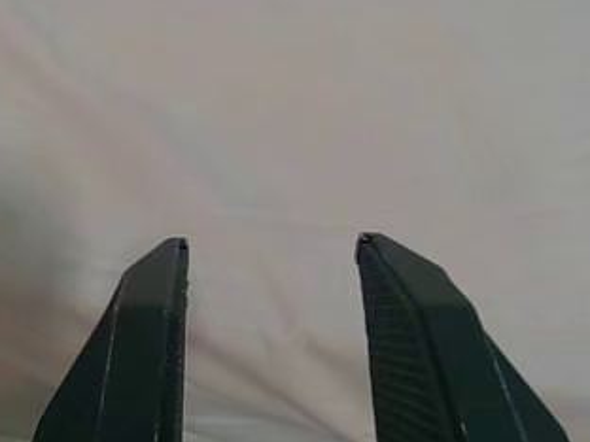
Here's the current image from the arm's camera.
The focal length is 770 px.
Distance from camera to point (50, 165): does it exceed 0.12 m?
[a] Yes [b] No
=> a
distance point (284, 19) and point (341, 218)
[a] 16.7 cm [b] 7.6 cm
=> b
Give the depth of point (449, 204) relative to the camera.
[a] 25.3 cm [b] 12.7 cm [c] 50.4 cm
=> a
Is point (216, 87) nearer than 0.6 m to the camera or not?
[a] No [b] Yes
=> b
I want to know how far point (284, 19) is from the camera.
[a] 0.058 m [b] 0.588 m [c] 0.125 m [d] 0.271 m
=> d
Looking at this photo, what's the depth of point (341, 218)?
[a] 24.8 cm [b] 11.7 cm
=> a
